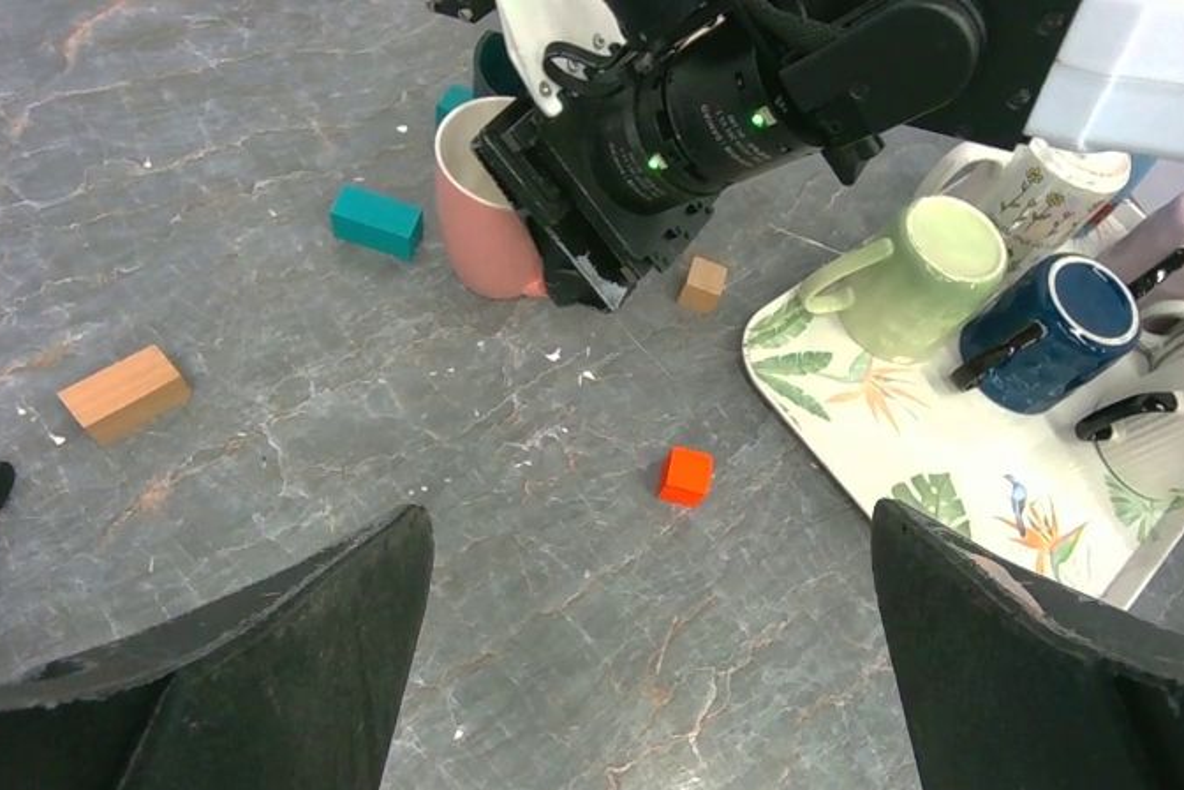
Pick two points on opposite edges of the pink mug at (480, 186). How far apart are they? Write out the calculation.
Actual size ≈ 11.1 cm
Opposite edges: (465, 104), (500, 297)
Size in pixels = sqrt((500 - 465)^2 + (297 - 104)^2) = 196 px
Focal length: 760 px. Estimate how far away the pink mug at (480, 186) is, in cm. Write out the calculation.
Distance = focal length * actual size / size in pixels = 760 * 11.1 / 196 = 43.0 cm
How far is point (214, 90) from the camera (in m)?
0.50
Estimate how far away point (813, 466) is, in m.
0.50
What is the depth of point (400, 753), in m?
0.37
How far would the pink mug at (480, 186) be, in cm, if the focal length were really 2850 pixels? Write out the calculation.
Distance = focal length * actual size / size in pixels = 2850 * 11.1 / 196 = 161.4 cm
